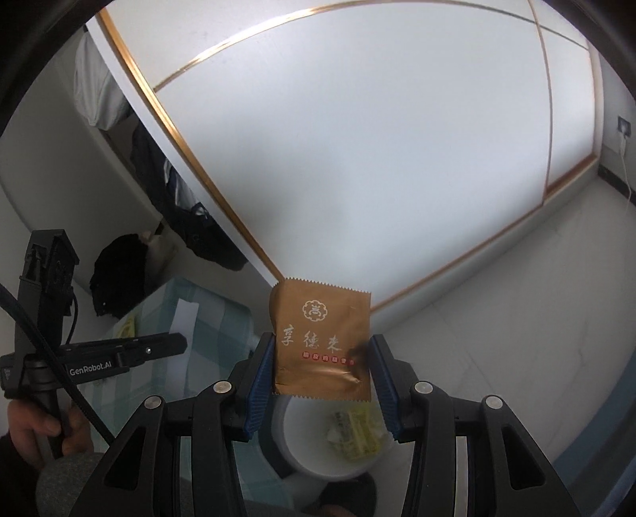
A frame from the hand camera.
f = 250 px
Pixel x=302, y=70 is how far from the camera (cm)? 20.6 cm from the camera.
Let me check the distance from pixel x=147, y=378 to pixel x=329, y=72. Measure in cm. They're about 46.8 cm apart.
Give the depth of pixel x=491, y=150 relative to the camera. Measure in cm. Roughly 34.6 cm.
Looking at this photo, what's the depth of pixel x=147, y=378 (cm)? I'd estimate 26.0 cm.
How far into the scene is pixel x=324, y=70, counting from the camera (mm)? Estimated at 213 mm.
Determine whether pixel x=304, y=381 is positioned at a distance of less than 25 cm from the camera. yes
